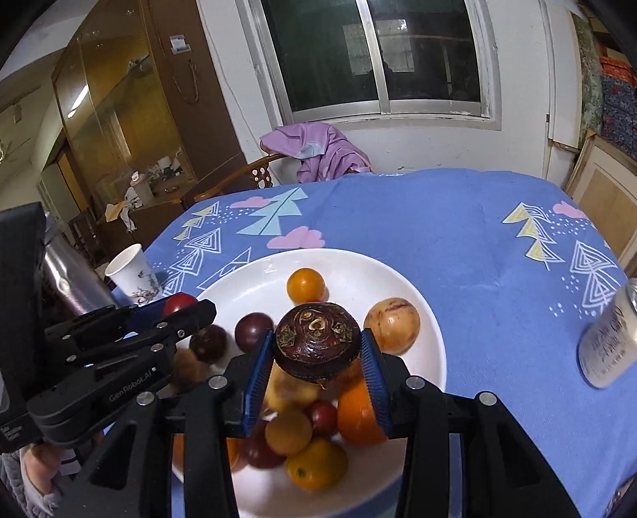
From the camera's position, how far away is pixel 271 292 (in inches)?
10.76

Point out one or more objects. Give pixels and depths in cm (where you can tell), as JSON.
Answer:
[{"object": "plate", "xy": [423, 316], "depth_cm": 18.2}, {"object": "dark brown knobbly fruit", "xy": [316, 345], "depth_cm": 10.6}, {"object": "drink can", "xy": [613, 340]}]

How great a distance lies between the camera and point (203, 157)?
1049 millimetres

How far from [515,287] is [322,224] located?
27.1cm

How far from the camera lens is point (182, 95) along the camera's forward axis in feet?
2.727

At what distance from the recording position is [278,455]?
12.1cm

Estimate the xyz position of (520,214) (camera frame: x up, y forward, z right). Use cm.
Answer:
(7.1, 28.6, 30.5)

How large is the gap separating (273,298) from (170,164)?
1.528 m

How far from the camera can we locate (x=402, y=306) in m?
0.179

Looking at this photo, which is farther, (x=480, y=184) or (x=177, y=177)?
(x=177, y=177)

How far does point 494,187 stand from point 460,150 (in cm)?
85.5

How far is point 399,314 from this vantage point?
0.175 metres

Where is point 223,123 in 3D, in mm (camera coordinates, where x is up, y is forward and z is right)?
(738, 1148, -507)

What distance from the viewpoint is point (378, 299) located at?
22.6 centimetres

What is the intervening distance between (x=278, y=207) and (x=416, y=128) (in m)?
0.946

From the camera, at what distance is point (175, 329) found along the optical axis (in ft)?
0.430

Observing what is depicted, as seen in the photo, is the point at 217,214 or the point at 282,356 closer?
the point at 282,356
